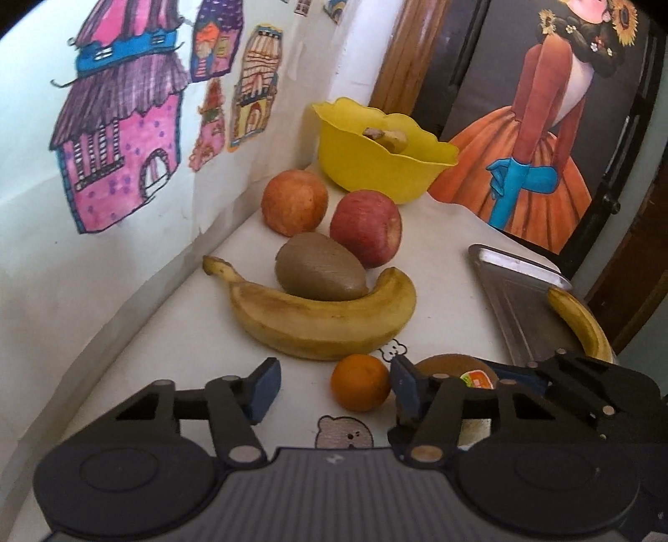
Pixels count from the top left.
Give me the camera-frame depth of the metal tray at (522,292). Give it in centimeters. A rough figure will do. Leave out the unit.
35

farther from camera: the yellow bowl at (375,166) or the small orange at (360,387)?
yellow bowl

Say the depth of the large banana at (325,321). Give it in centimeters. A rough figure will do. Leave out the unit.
18

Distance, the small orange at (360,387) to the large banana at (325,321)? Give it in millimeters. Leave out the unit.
44

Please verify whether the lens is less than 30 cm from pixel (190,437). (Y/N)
Y

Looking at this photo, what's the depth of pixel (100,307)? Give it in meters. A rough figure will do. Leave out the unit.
0.11

